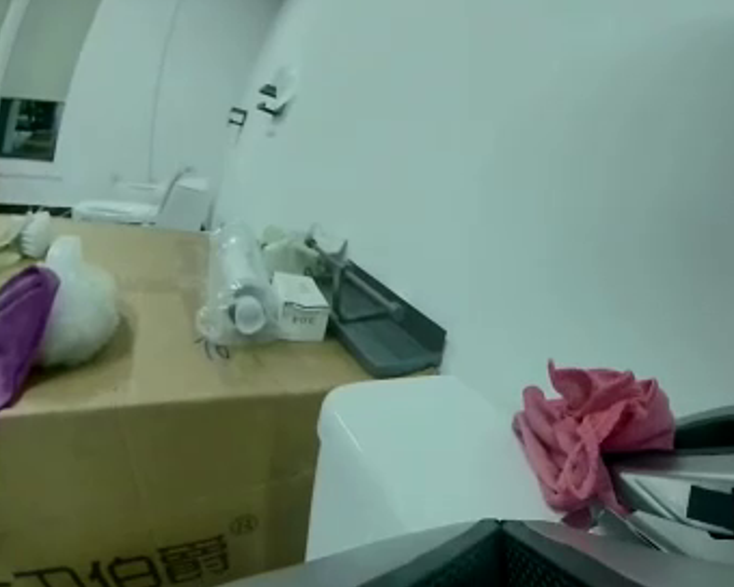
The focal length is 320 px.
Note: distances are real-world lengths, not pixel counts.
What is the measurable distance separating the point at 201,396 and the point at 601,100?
0.47m

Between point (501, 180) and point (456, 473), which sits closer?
point (456, 473)

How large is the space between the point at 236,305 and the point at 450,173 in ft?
1.03

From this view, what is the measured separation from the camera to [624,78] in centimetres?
24.4

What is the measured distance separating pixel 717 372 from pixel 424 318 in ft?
1.13

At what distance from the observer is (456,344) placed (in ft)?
1.28

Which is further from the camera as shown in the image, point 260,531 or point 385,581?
point 260,531

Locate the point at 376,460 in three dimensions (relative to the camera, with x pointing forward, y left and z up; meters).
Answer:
(0.145, -0.001, -0.078)

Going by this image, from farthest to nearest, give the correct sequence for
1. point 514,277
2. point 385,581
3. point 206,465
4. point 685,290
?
point 514,277 → point 206,465 → point 685,290 → point 385,581

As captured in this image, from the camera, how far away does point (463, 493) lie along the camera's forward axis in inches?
5.07

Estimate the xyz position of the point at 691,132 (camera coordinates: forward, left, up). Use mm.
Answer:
(185, -259, 163)

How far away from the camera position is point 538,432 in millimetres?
151

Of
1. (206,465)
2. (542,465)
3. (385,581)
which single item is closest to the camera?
(385,581)

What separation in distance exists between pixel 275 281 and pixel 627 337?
16.77 inches

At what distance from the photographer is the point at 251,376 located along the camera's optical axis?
1.053ft

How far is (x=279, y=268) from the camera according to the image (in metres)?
0.56

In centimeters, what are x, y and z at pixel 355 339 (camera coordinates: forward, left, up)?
(42.3, 1.6, -5.8)

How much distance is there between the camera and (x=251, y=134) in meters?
1.89

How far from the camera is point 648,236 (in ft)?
0.69

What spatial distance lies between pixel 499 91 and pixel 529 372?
36.7 centimetres

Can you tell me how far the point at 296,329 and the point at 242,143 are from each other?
6.757 feet

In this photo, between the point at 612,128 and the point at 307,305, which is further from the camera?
the point at 307,305

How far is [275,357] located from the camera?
37.2 centimetres
